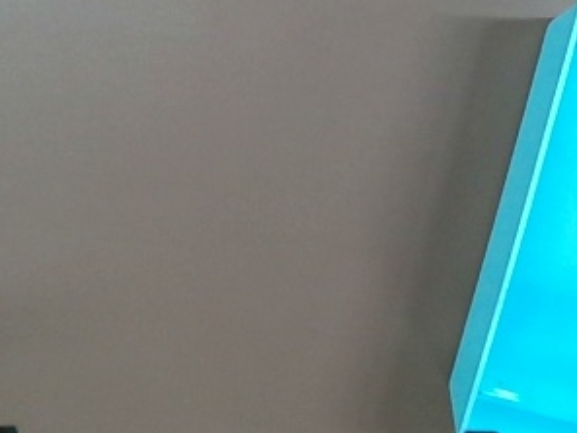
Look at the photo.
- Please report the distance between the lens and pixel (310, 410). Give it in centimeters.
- about 60.8 centimeters
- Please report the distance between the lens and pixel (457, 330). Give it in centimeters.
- about 59.1 centimeters
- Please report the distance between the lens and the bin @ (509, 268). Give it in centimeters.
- about 47.7 centimeters
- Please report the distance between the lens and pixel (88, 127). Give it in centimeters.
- about 58.1 centimeters
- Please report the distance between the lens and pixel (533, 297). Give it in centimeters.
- about 58.1 centimeters
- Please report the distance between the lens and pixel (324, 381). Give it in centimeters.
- about 60.4 centimeters
